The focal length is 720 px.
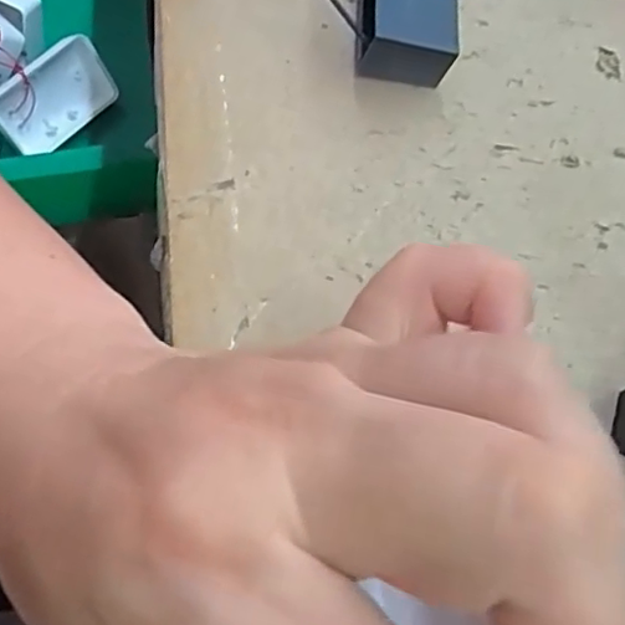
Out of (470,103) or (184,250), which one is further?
(470,103)

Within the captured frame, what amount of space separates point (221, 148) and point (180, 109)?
0.020m

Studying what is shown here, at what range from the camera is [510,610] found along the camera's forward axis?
9.5 cm

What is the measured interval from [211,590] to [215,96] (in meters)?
0.170

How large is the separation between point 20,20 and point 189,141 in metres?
0.364

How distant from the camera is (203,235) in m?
0.214

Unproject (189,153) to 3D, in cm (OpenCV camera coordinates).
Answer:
(-3.9, -5.0, 22.2)

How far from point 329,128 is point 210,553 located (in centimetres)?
16.3

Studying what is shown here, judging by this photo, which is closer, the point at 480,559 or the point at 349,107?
the point at 480,559

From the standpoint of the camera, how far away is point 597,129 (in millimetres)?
247

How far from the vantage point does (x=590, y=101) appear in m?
0.252

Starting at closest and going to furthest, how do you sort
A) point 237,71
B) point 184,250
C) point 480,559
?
point 480,559
point 184,250
point 237,71

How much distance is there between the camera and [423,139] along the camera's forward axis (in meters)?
0.237

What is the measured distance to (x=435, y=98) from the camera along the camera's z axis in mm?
243

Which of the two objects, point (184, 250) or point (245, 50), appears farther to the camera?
point (245, 50)

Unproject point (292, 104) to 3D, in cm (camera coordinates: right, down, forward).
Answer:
(-0.7, -6.9, 23.6)

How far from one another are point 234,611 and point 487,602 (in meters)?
0.033

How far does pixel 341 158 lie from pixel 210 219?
4.7cm

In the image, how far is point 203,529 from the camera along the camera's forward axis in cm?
10.1

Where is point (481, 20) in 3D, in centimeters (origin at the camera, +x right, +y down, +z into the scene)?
(6.0, -10.5, 25.8)

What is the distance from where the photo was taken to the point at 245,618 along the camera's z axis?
10.0cm

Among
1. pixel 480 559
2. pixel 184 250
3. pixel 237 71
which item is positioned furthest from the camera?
pixel 237 71

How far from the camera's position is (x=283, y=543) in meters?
0.103
